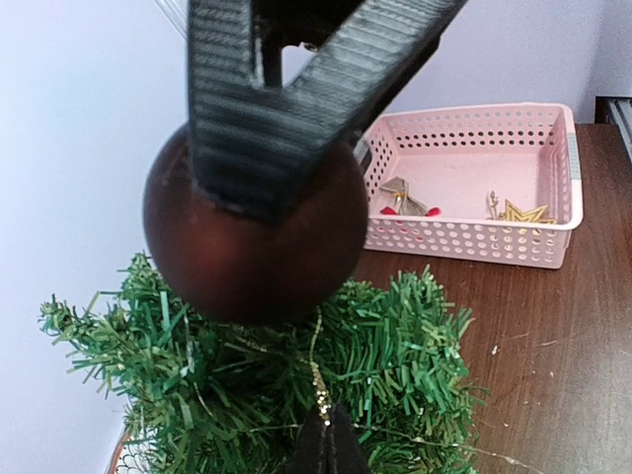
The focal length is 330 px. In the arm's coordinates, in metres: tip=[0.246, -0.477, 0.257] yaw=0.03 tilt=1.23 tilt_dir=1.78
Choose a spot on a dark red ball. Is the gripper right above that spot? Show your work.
Dark red ball: at (242, 271)
Going straight down, the gripper lands at: (380, 441)
Gap right in the image ≈ 0.017 m (as if seen from straight overhead; perspective puts the point's pixel left of the landing spot)
Gap up in the image ≈ 0.007 m
Image right, in the arm's axes = (cos(yaw), sin(yaw)) = (cos(0.03), sin(0.03)) = (1.000, 0.030)
Image up, in the arm's axes = (-sin(yaw), cos(yaw)) = (-0.030, 1.000)
Move = gap right × image right + gap up × image up = 0.017 × (1.000, 0.030) + 0.007 × (-0.030, 1.000) = (0.017, 0.008) m
Goal = tip + move = (0.246, -0.477) + (0.017, 0.008) = (0.263, -0.469) m
Length of the move = √(0.017² + 0.008²) = 0.019 m
Lined up (within 0.02 m)? 0.019 < 0.02, so yes
